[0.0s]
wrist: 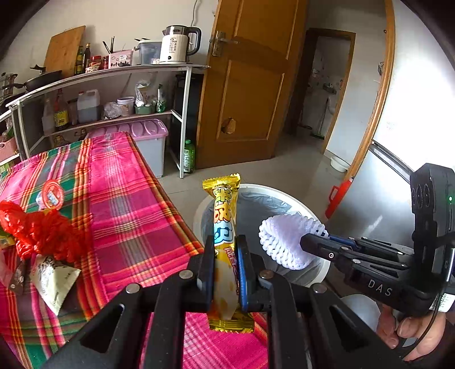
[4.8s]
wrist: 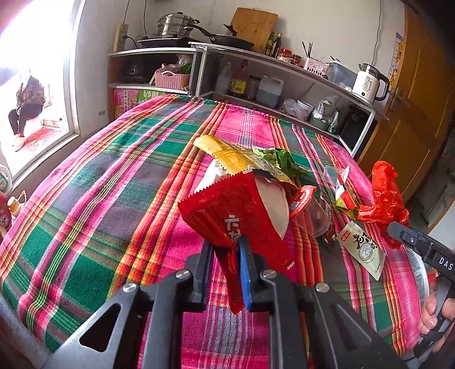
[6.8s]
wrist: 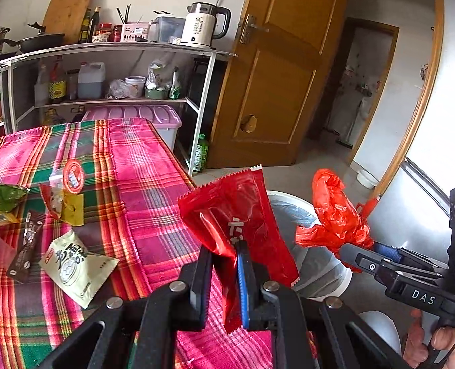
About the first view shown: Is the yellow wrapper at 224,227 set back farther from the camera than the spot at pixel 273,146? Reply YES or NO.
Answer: NO
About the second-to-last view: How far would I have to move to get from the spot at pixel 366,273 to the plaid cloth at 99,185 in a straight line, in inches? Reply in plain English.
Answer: They're about 12 in apart.
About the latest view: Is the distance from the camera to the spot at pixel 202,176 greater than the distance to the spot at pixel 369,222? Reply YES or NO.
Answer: YES
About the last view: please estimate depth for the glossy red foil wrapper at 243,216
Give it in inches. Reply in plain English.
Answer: Approximately 5 in.
